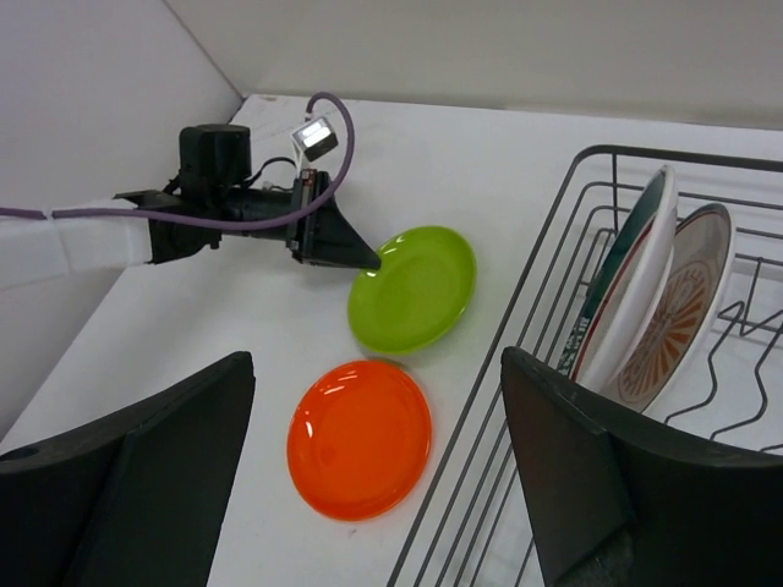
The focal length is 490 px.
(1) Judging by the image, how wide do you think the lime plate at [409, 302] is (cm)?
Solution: 15.6cm.
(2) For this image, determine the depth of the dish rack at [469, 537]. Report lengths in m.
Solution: 0.399m.
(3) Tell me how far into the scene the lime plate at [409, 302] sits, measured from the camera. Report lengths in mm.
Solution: 522mm.
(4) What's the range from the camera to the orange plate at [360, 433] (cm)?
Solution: 47.1cm.
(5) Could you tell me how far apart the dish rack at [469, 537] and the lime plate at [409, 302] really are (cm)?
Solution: 23.4cm.
